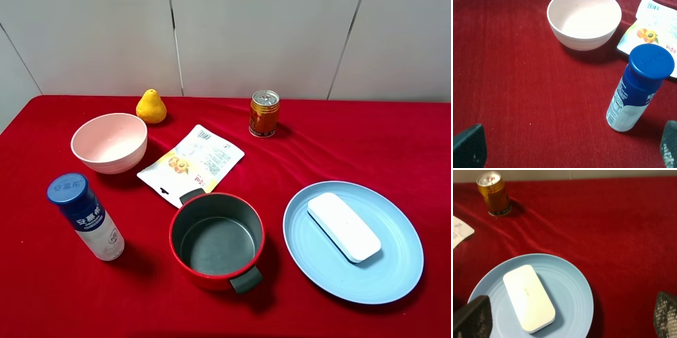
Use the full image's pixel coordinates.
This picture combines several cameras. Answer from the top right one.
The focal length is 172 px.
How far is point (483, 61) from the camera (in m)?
0.420
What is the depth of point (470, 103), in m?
0.363
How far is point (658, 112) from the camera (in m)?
0.334
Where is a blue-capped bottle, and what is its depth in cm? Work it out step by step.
Position in the image: (638, 87)
Endpoints: (622, 77), (652, 98)
Size in the image = sqrt((652 - 622)**2 + (98 - 77)**2) = 37 px
True size ~ 4.8 cm
Distance = focal length * true size / size in the image = 172 * 4.8 / 37 = 22.3 cm
